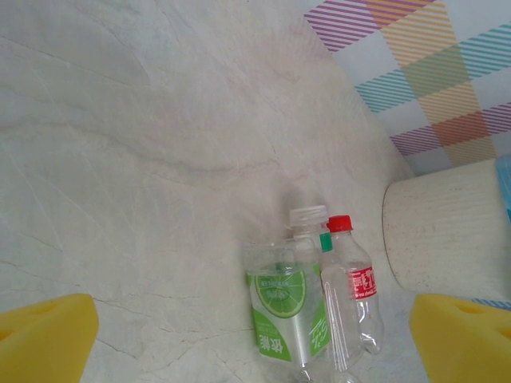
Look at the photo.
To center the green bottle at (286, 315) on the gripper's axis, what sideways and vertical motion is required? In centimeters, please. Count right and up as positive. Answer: +2.9, -13.2
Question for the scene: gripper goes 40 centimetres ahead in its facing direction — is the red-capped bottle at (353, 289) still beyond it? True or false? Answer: False.
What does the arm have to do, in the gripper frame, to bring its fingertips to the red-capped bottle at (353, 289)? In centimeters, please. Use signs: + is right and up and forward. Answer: +11.2, -17.3, +19.3
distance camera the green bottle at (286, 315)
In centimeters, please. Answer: 25.7
